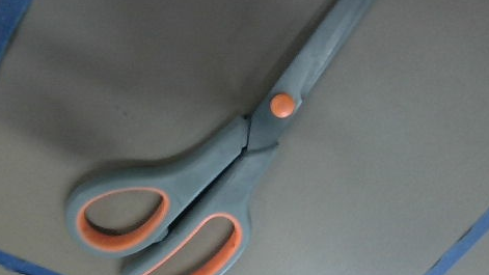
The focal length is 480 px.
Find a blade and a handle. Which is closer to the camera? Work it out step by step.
Blade: pixel (327, 39), depth ≈ 19.2 cm
Handle: pixel (225, 200), depth ≈ 21.6 cm
Compare the depths: 19.2 < 21.6
Closer to the camera: blade
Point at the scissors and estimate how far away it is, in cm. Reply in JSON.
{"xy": [205, 187], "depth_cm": 21.2}
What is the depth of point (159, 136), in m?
0.21
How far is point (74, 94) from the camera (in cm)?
19.5
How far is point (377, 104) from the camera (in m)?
0.21
